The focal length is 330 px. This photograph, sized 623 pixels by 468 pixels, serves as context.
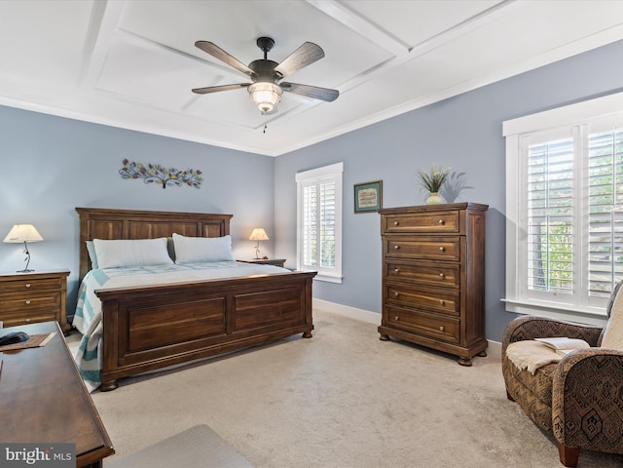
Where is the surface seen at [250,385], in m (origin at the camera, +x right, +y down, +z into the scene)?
(-0.47, 1.17, 2.55)

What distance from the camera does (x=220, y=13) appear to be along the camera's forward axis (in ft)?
7.63

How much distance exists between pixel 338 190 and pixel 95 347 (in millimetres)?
3469

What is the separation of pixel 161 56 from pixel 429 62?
2382 millimetres

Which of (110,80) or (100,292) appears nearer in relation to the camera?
(100,292)

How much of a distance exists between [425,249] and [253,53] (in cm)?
241

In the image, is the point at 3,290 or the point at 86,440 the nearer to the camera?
the point at 86,440

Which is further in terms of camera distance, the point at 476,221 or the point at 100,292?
the point at 476,221

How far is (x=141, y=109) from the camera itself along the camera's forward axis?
4078 mm

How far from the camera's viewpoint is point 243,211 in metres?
5.77

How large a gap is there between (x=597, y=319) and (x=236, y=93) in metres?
3.94

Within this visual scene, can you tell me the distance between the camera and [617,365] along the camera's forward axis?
1600mm

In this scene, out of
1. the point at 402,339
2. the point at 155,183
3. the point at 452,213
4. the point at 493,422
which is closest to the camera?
the point at 493,422

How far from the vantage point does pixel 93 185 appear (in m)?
4.32

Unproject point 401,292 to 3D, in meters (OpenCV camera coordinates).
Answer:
(0.96, 0.62, 3.51)

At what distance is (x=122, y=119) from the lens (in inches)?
174

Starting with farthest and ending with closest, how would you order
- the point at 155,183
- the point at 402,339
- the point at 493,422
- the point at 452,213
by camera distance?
the point at 155,183, the point at 402,339, the point at 452,213, the point at 493,422

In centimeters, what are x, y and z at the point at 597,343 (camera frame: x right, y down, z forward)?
(184, 71, 212)

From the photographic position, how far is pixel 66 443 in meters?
0.80

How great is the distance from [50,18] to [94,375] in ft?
8.66

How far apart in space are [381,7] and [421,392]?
9.10 ft

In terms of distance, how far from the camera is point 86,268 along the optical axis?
4.16 meters

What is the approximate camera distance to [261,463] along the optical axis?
1.70m
